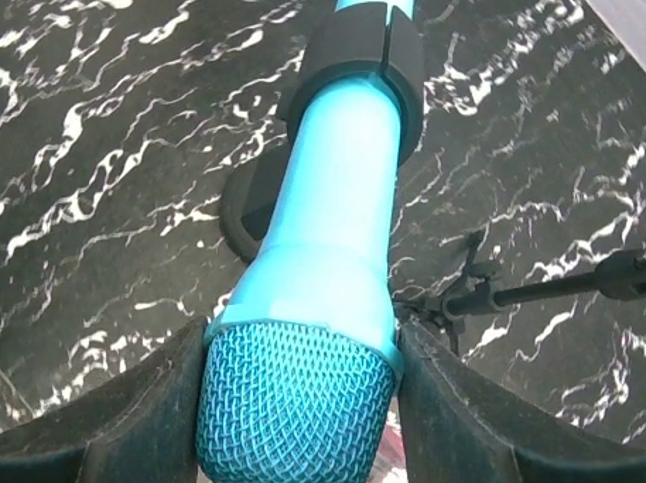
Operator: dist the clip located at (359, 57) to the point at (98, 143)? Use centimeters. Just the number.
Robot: 39.6
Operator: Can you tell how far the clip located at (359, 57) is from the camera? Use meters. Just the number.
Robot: 0.169
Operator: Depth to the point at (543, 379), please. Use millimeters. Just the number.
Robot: 539
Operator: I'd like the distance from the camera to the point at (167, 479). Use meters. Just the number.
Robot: 0.101
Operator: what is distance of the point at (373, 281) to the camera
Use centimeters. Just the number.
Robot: 13.9
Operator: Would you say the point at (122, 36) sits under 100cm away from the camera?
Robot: Yes
